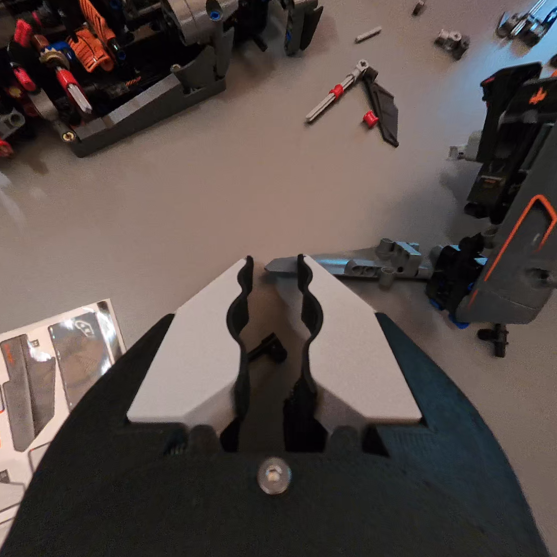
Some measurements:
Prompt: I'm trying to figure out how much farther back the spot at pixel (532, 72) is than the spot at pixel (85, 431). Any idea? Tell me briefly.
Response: Roughly 6.4 cm farther from the camera.

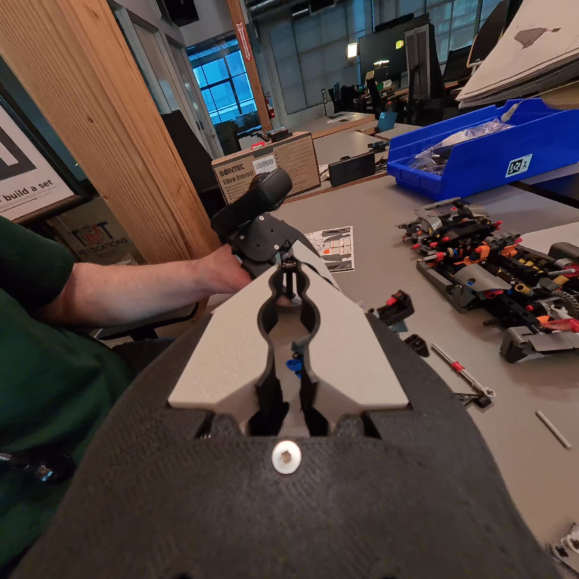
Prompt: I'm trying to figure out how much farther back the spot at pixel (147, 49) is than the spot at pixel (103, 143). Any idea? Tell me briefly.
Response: Roughly 298.3 cm farther from the camera.

